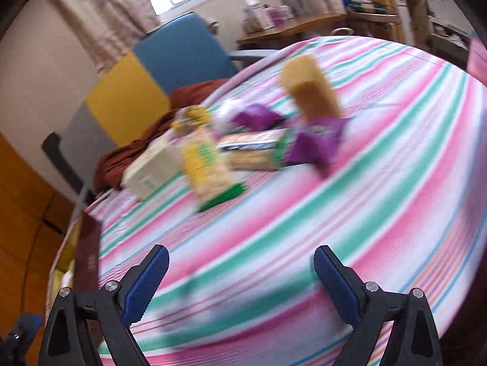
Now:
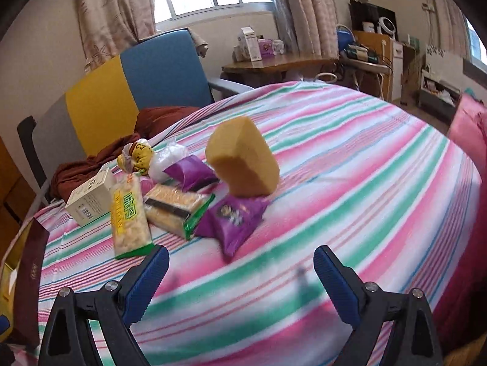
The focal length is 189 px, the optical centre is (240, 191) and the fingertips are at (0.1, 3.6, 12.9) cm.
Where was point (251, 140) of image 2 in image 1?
[317, 72]
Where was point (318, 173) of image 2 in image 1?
[372, 102]
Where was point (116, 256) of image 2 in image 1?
[198, 209]
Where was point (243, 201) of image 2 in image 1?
[327, 122]
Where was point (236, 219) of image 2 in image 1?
[331, 131]
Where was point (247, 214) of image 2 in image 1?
[334, 129]
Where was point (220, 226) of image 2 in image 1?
[314, 142]
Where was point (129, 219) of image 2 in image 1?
[208, 166]
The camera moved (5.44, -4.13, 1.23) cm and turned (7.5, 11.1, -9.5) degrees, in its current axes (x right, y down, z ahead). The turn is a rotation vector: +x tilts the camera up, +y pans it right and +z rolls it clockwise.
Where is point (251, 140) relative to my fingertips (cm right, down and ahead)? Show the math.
Same point in image 1: (317, 72)
Lens distortion: too large to triangulate
Depth by eye ≈ 16.7 cm
Right of the camera = (x − centre x) × depth / focal length = (251 − 240) × 16.7 / 189 = 1.0 cm
Down from the camera = (y − centre y) × depth / focal length = (140 − 191) × 16.7 / 189 = -4.5 cm
Offset = (right, down, depth) − fingertips = (1.0, -4.5, 16.7) − (0.1, 3.6, 12.9) = (0.9, -8.1, 3.8) cm
Is that point where the fingertips would close? no
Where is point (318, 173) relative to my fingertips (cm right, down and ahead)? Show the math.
Same point in image 1: (372, 102)
Lens distortion: too large to triangulate
Depth by eye ≈ 20.9 cm
Right of the camera ≈ 9.3 cm
Down from the camera ≈ -2.1 cm
Offset = (right, down, depth) − fingertips = (9.3, -2.1, 20.9) − (0.1, 3.6, 12.9) = (9.2, -5.7, 8.0) cm
Is that point where the fingertips would close? no
